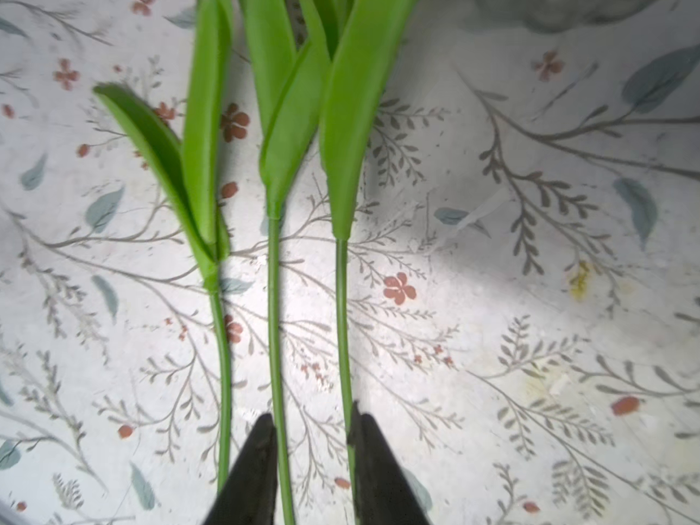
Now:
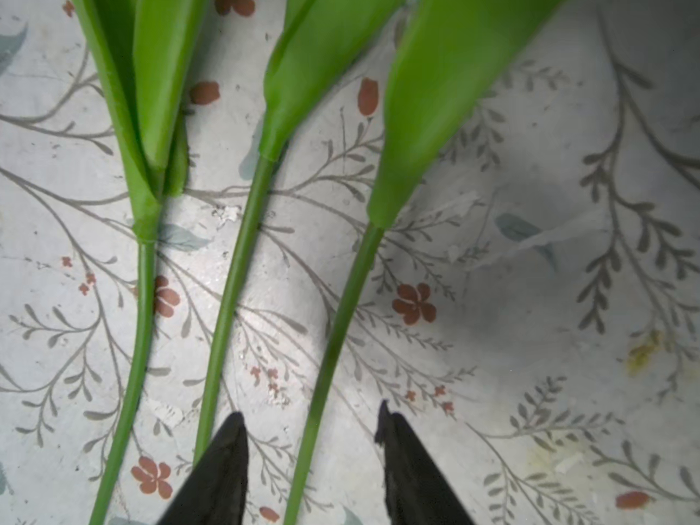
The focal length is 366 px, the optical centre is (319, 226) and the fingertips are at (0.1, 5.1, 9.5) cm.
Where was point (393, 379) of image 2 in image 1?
[401, 349]
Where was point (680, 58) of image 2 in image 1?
[517, 75]
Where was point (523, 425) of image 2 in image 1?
[511, 361]
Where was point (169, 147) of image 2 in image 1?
[215, 228]
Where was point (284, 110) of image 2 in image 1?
[276, 185]
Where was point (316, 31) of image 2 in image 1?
[281, 136]
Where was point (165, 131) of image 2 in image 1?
[210, 219]
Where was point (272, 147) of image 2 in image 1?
[275, 210]
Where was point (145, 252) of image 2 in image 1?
[214, 300]
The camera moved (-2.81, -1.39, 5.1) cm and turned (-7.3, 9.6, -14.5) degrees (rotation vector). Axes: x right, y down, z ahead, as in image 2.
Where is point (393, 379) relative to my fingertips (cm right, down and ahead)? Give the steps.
In image 1: (401, 349)
Lens distortion: small
With the camera's turn undone = (401, 349) rotated by (7.3, -9.6, 14.5) degrees = (311, 306)
Shift in x = 311 - 393 = -82 px
Pixels from centre = 311 - 319 = -8 px
Depth = (focal length * move right - pixels from centre * move ahead) / shift = (366 * (-2.81) - (-8) * 5.1) / (-82) = (-1028.46 - (-40.8)) / (-82) = -987.66 / (-82) = 12.0 cm
Right of the camera ~ 2.5 cm
Down from the camera ~ 4.7 cm
From the fingertips = (right, down, depth) - fingertips = (2.5, 4.7, 12.0) - (0.1, 5.1, 9.5) = (2.4, -0.4, 2.5) cm
Is that point where the fingertips would close? no
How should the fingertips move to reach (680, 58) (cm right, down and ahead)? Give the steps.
In image 1: (517, 75)
Lens distortion: small
With the camera's turn undone = (517, 75) rotated by (7.3, -9.6, 14.5) degrees = (487, 79)
Shift in x = 487 - 680 = -193 px
Pixels from centre = 487 - 319 = 168 px
Depth = (focal length * move right - pixels from centre * move ahead) / shift = (366 * (-2.81) - 168 * 5.1) / (-193) = (-1028.46 - 856.8) / (-193) = -1885.26 / (-193) = 9.8 cm
Right of the camera ~ 9.7 cm
Down from the camera ~ -4.2 cm
From the fingertips = (right, down, depth) - fingertips = (9.7, -4.2, 9.8) - (0.1, 5.1, 9.5) = (9.6, -9.3, 0.3) cm
Is that point where the fingertips would close? no
